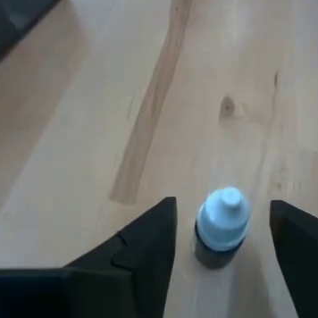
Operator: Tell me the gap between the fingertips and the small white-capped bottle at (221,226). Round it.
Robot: 0.01 m
